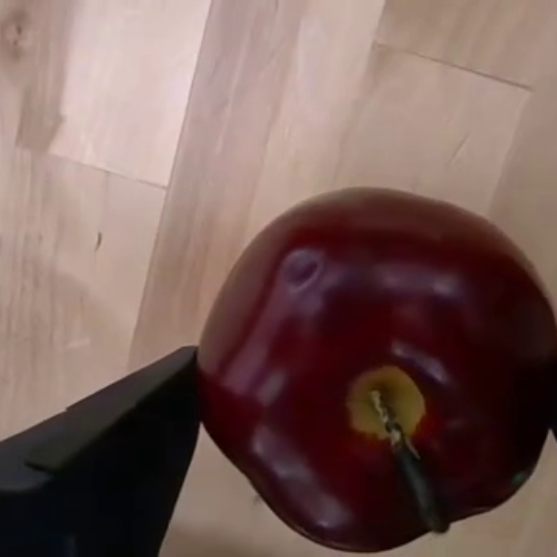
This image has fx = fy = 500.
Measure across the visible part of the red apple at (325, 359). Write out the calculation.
Physical size: about 6.5 cm
Edges: (204, 329), (549, 415)
Apparent size = sqrt((549 - 204)^2 + (415 - 329)^2) = 356 px
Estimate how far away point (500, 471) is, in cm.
8.4
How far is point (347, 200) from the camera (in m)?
0.092
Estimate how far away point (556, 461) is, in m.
0.162
